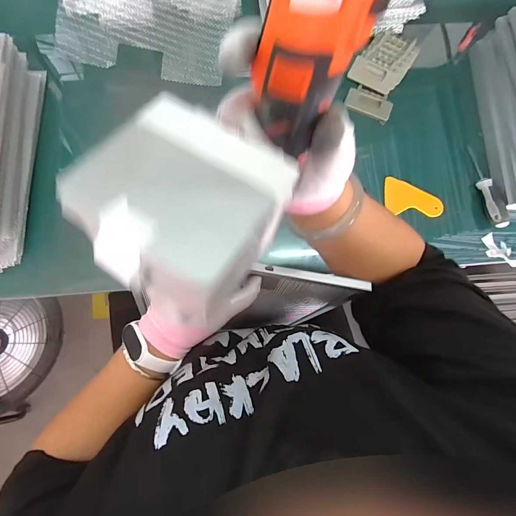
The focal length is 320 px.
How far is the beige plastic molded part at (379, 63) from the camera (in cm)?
61.4
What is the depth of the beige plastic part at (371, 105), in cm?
60.7
